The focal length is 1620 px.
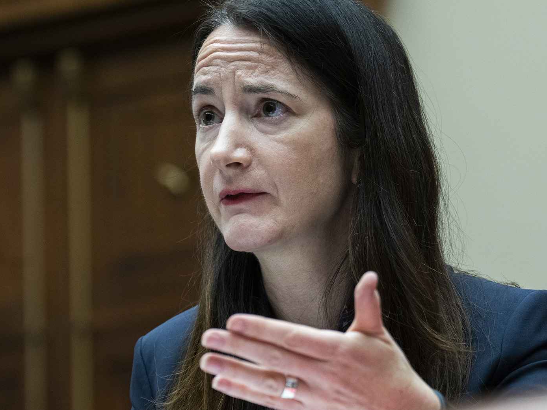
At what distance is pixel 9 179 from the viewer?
645 centimetres

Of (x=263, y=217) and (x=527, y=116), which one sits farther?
(x=527, y=116)

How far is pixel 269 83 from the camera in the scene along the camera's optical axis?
10.0ft

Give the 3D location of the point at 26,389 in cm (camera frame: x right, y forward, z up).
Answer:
(-93, 611, -70)

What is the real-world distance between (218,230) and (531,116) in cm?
164

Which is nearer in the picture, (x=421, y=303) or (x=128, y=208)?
(x=421, y=303)

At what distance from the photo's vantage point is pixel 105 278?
6.07m

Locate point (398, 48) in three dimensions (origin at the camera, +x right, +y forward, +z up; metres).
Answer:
(0.26, 3.33, 0.32)

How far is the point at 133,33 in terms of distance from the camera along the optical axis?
613 centimetres

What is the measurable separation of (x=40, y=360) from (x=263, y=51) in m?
3.20

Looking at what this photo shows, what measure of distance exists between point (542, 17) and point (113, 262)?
6.53 ft

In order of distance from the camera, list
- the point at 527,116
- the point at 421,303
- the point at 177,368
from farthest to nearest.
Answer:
the point at 527,116, the point at 177,368, the point at 421,303

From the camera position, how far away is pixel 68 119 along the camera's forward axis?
6.30 metres

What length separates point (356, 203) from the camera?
3.11 m

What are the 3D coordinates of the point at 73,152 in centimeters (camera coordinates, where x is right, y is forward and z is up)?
(-77, 625, 20)

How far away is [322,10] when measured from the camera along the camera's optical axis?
3144 mm

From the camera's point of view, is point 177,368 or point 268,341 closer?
point 268,341

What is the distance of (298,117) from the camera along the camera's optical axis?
10.1ft

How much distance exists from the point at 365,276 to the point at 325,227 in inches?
50.5

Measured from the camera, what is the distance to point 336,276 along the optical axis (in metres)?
3.13

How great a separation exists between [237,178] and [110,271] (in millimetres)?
3135

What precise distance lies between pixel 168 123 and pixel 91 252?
22.5 inches

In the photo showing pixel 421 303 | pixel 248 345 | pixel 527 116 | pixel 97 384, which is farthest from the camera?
pixel 97 384
